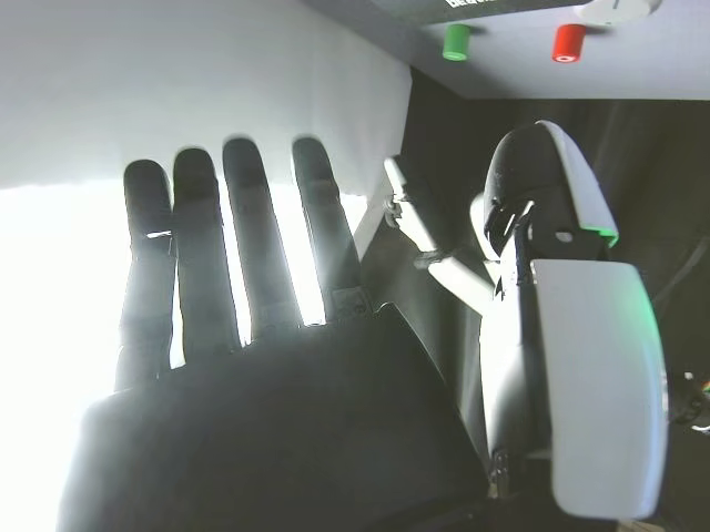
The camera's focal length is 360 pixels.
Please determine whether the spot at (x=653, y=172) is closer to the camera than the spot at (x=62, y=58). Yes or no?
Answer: No
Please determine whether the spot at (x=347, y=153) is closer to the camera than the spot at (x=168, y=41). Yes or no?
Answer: No
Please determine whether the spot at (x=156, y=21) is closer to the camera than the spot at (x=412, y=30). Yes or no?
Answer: Yes
